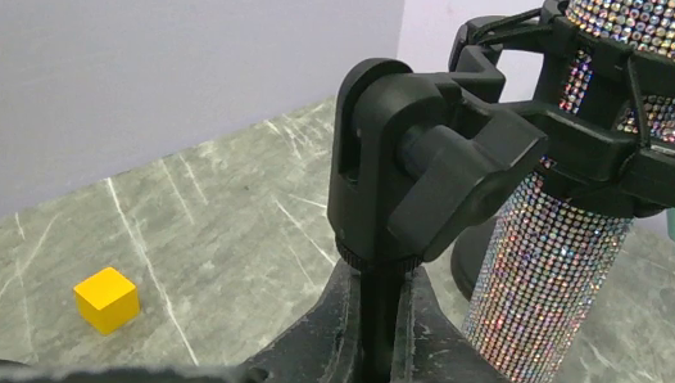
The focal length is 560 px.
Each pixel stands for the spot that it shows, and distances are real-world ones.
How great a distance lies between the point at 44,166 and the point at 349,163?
40.0 centimetres

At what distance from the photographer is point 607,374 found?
0.356 metres

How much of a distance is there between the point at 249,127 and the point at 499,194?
19.26 inches

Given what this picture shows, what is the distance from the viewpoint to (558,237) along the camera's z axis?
0.509ft

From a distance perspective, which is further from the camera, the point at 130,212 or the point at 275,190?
the point at 275,190

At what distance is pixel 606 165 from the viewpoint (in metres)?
0.118

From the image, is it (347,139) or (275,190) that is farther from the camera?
(275,190)

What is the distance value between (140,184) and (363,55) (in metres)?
0.293

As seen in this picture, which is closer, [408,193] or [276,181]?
[408,193]

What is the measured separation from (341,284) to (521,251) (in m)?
0.071

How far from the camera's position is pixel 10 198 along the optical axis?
1.419 ft

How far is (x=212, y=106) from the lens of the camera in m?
0.523

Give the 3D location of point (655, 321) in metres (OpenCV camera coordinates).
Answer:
(0.247, 0.101, 0.398)

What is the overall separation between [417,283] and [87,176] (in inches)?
16.06

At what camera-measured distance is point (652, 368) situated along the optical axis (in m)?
0.362

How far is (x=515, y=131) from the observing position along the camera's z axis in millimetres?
90

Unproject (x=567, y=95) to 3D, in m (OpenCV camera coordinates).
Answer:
(0.060, -0.025, 0.138)

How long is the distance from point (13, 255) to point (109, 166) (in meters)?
0.103

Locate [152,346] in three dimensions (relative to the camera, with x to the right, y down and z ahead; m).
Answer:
(-0.112, 0.095, 0.353)

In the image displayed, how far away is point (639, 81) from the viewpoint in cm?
12.4

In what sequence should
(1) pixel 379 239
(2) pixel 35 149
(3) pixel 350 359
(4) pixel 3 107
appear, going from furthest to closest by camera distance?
(2) pixel 35 149
(4) pixel 3 107
(1) pixel 379 239
(3) pixel 350 359

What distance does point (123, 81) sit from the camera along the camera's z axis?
0.455 metres

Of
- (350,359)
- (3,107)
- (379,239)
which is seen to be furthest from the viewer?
(3,107)
